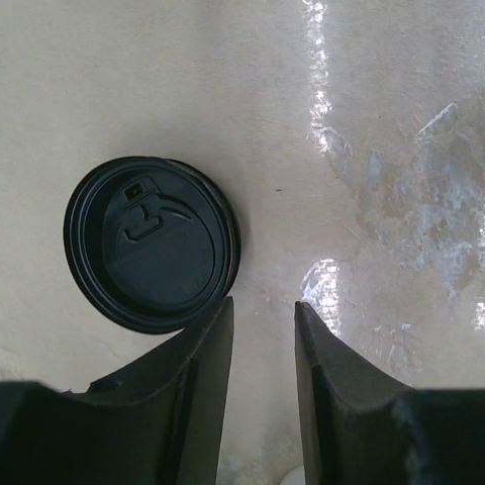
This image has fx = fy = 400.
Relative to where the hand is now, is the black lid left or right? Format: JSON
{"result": "left"}
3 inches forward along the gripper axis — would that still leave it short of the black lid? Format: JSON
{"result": false}
